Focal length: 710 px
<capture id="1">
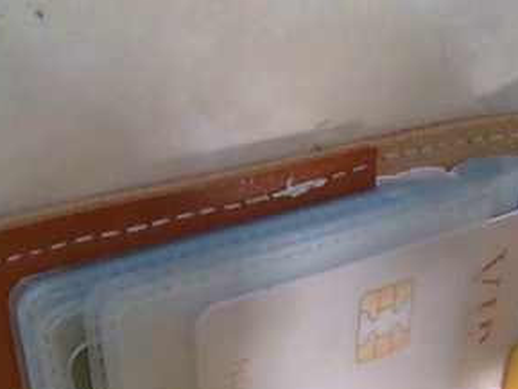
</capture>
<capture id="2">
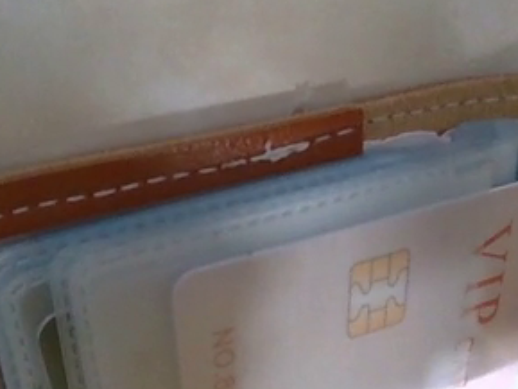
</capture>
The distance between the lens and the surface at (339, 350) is 8.7 centimeters.
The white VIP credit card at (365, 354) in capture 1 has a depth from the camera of 9.5 centimeters.
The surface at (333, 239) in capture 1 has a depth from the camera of 8.5 centimeters.
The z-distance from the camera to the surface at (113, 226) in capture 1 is 7.5 centimeters.
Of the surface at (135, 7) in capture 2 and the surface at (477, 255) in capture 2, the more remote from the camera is the surface at (477, 255) in capture 2.
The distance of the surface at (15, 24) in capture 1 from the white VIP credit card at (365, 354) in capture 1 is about 6.0 centimeters.
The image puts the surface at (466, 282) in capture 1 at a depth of 10.0 centimeters.
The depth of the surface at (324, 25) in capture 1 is 8.3 centimeters.
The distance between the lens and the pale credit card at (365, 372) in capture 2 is 9.0 centimeters.
